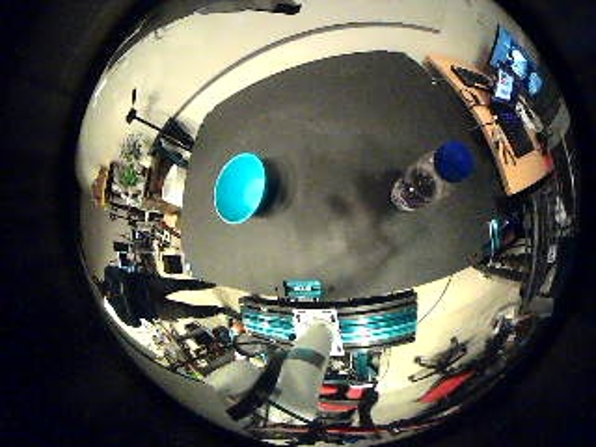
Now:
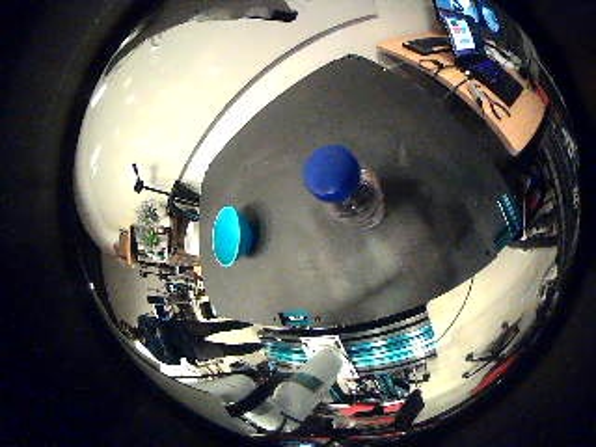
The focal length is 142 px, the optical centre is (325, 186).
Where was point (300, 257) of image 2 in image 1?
[327, 227]
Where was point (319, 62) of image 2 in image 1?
[366, 46]
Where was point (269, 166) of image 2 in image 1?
[300, 127]
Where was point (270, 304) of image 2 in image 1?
[276, 271]
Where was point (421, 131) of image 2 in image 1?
hidden
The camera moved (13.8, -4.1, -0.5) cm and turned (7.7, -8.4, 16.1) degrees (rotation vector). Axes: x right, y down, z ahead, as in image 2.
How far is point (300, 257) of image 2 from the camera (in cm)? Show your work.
In image 1: (327, 227)
Lens distortion: small
Corrected for the turn = (327, 227) rotated by (-7.7, 8.4, -16.1) degrees = (363, 244)
Disparity in x = 363 - 300 = 63 px
Pixels from centre = 363 - 325 = 38 px
Depth = (focal length * move right - pixels from centre * move ahead) / disparity = (142 * 13.8 - 38 * (-0.5)) / 63 = (1959.6 - (-19)) / 63 = 1978.6 / 63 = 31.4 cm
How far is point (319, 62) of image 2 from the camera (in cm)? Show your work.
In image 1: (366, 46)
Lens distortion: too large to triangulate
Depth by eye ≈ 58.0 cm
